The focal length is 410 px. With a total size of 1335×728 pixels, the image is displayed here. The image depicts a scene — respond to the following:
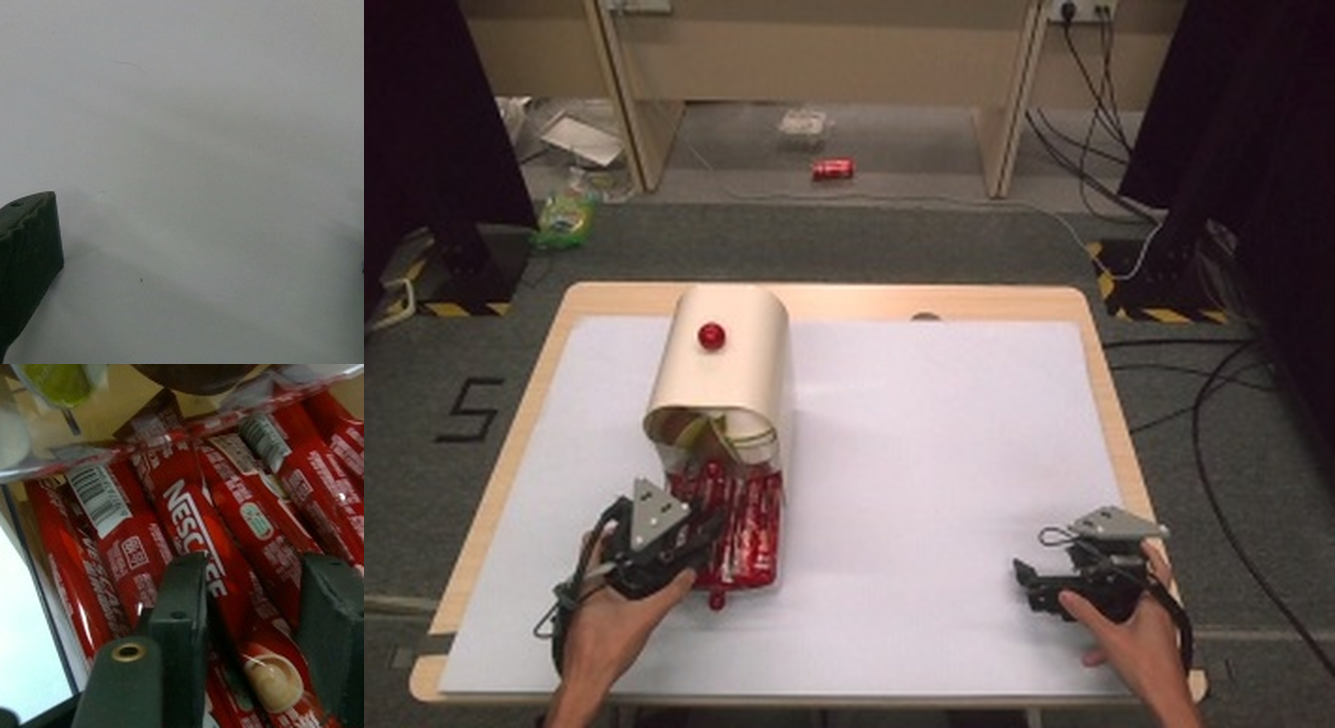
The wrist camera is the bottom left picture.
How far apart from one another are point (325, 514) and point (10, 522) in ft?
0.281

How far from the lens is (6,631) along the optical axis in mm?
189

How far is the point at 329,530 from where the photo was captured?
11.6 centimetres

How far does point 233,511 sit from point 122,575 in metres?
0.039

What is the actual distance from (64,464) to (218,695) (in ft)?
0.212

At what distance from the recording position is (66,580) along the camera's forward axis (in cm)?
10.9

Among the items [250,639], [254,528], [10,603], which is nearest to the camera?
[250,639]

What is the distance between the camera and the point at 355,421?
0.136 m

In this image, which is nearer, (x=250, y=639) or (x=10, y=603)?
(x=250, y=639)

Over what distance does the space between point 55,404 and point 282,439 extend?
0.074m

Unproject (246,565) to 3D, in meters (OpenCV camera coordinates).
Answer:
(0.019, 0.006, 0.117)

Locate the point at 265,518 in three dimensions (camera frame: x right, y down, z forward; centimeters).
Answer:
(2.5, -0.8, 12.1)

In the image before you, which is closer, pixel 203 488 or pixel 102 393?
pixel 102 393

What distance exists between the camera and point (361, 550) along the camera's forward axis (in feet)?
0.364

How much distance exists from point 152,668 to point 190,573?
0.030 m

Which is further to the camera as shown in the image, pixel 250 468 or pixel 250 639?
pixel 250 468

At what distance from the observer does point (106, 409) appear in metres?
0.103

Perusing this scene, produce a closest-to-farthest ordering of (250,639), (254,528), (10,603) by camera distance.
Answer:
(250,639) < (254,528) < (10,603)

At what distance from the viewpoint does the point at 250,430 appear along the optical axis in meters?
0.142

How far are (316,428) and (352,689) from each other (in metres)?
0.099

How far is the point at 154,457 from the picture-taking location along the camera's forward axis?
130 mm

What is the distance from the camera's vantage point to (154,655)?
0.218 feet

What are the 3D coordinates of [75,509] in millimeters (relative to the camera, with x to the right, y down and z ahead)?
(-32, -11, 130)
